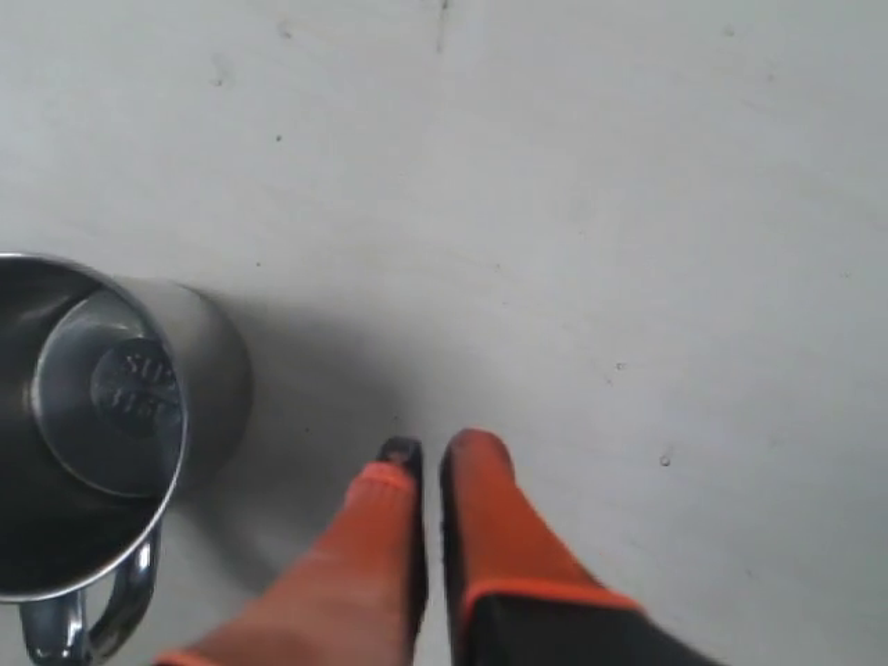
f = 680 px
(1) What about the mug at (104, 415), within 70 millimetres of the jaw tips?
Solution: nope
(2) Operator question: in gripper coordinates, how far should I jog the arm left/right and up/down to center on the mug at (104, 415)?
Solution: left: 116 millimetres; down: 49 millimetres
